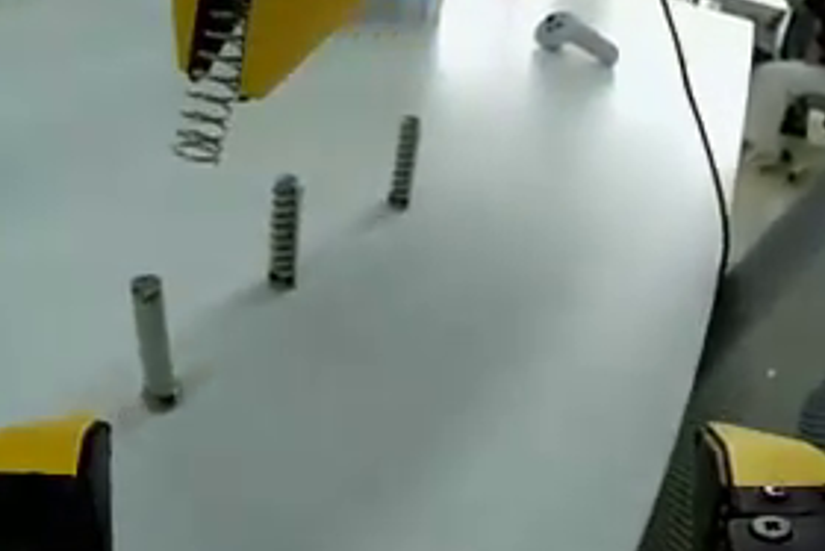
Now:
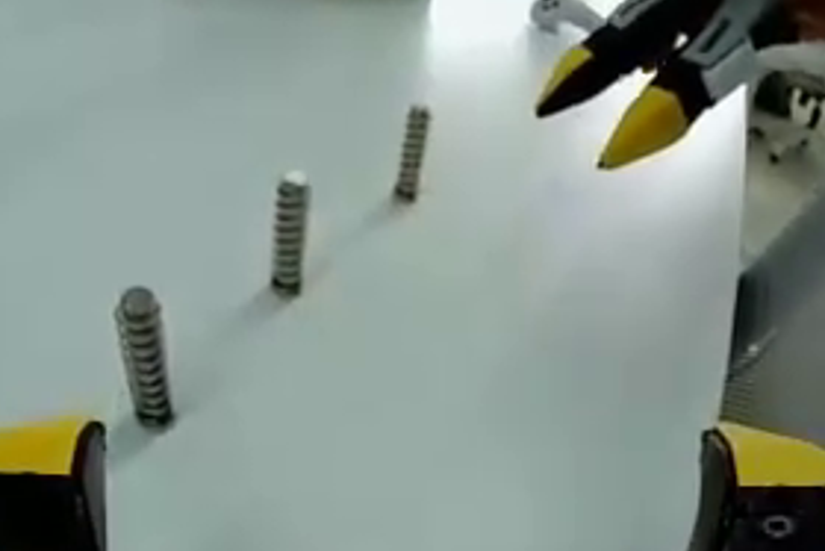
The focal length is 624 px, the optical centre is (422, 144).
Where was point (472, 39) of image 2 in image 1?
[478, 60]
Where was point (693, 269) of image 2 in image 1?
[676, 268]
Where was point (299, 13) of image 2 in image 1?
hidden
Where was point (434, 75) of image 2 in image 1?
[439, 93]
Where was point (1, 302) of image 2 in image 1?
[20, 291]
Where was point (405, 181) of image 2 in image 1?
[398, 188]
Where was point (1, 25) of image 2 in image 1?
[22, 44]
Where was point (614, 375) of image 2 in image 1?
[588, 365]
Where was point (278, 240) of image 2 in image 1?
[274, 236]
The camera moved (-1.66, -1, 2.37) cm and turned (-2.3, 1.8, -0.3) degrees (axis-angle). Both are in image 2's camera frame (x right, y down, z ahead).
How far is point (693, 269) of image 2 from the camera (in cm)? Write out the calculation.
In image 1: (676, 268)
Lens distortion: too large to triangulate
Depth ≈ 34.3 cm
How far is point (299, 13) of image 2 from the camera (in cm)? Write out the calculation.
In image 1: hidden, so can't triangulate
Depth ≈ 76.5 cm
